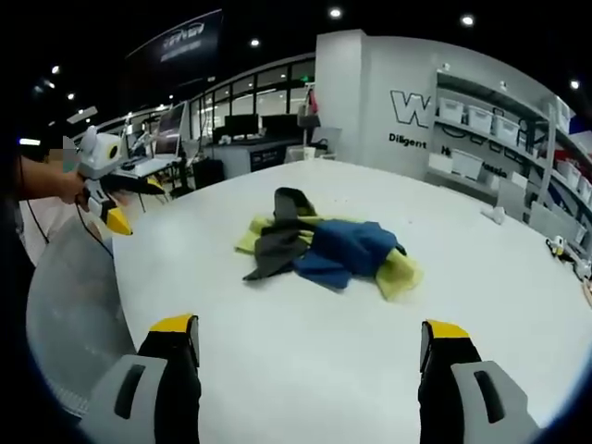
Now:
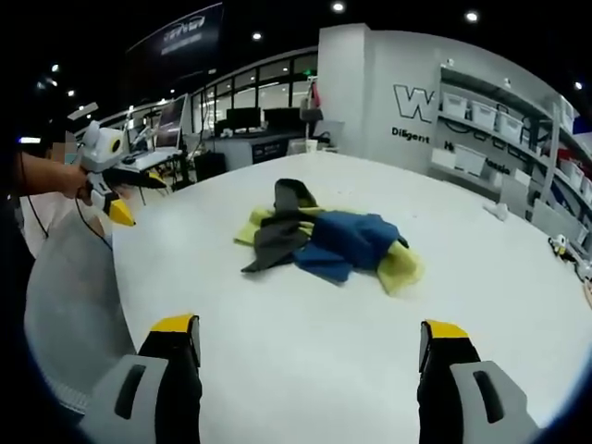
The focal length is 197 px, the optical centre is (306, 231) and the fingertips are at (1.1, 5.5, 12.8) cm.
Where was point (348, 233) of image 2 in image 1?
[347, 242]
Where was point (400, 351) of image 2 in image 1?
[399, 356]
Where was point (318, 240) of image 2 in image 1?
[318, 249]
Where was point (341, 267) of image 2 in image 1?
[341, 275]
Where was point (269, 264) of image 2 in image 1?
[270, 272]
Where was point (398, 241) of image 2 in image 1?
[396, 249]
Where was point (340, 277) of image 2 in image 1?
[340, 284]
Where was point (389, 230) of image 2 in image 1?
[388, 238]
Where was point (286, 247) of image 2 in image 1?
[286, 256]
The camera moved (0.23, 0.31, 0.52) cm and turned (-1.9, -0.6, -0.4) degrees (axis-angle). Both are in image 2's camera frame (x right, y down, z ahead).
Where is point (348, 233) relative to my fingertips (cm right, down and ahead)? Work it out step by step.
In image 1: (347, 242)
Lens distortion: small
Corrected for the turn = (347, 242) rotated by (1.9, 0.6, 0.4) degrees = (349, 236)
Disparity in y = 236 − 233 = 3 px, too small to triangulate
Estimated depth ≈ 29.9 cm
Right of the camera = (x − centre x) × depth ÷ focal length = (348 − 306) × 29.9 ÷ 197 = 6.4 cm
Down from the camera = (y − centre y) × depth ÷ focal length = (233 − 231) × 29.9 ÷ 197 = 0.3 cm
From the fingertips = (right, down, depth) − fingertips = (6.4, 0.3, 29.9) − (1.1, 5.5, 12.8) = (5.3, -5.2, 17.1) cm
Is that point where the fingertips would close? no
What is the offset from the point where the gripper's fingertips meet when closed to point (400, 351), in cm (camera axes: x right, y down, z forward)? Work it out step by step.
In image 1: (399, 356)
Lens distortion: too large to triangulate
Estimated depth ≈ 17.8 cm
Right of the camera ≈ 11.0 cm
Down from the camera ≈ 14.0 cm
From the fingertips = (right, down, depth) − fingertips = (11.0, 14.0, 17.8) − (1.1, 5.5, 12.8) = (9.9, 8.5, 5.0) cm
Is that point where the fingertips would close? no
